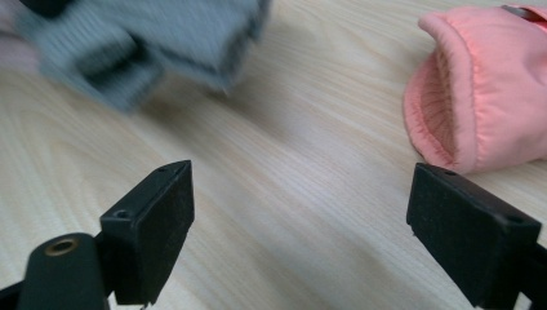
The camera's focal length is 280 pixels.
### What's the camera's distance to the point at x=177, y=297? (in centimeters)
12.0 centimetres from the camera.

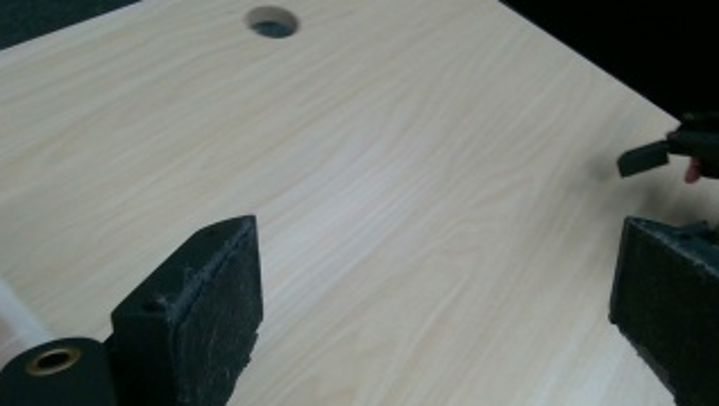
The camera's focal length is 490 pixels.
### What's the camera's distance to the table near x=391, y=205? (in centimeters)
37.5 centimetres from the camera.

